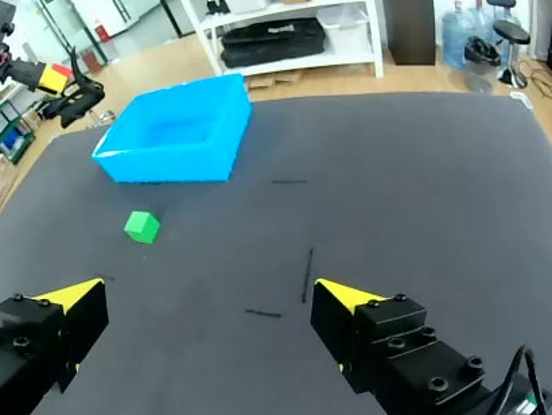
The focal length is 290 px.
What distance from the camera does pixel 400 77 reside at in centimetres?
159.4

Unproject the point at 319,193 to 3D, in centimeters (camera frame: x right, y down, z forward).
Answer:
(5.2, -1.6, 33.4)

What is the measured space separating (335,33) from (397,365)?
1814mm

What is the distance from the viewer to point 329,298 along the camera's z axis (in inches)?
4.04

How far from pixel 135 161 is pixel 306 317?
306mm

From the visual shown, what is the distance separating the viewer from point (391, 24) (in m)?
1.479

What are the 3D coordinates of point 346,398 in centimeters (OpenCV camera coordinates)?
(6.9, 16.2, 20.0)

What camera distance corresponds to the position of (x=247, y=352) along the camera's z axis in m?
0.243

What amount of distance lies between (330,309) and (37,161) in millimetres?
880

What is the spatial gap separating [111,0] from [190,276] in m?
4.255

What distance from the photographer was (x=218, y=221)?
0.344 m

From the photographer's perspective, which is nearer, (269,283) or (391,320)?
(391,320)

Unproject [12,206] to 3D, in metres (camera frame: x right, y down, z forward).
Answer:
(-0.666, 0.014, 0.501)

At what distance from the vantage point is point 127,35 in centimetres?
314.3

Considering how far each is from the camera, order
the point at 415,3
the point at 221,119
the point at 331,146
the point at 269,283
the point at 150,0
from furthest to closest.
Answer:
the point at 150,0, the point at 415,3, the point at 331,146, the point at 221,119, the point at 269,283

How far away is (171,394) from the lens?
8.84 inches

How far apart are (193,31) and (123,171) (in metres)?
3.615

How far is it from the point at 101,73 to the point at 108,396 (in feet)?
14.574

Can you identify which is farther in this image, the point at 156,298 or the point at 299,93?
the point at 299,93

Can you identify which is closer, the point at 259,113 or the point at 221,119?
the point at 221,119

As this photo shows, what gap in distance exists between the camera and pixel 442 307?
0.224 m

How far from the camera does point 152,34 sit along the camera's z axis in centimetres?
316.2

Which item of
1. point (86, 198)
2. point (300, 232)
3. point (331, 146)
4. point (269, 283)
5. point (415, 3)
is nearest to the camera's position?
point (269, 283)
